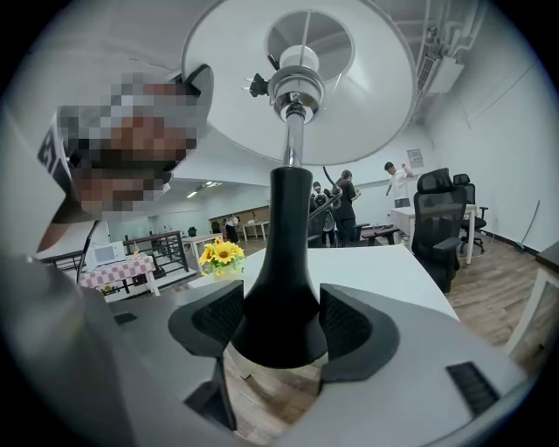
What is the distance between the camera and point (189,204)? I need it in feet.
Answer: Around 17.8 ft.
How far away from the viewer does point (224,266) sit? I need it in feet.
Answer: Around 1.5 ft.
Is point (201,164) nearer the camera than point (236,168) is?
Answer: Yes.
So how far away from us is point (234,162) in this picture? I need it in feet.
Answer: Around 12.4 ft.
Point (207,168) — depth? I need it in feet.
Answer: Around 9.9 ft.
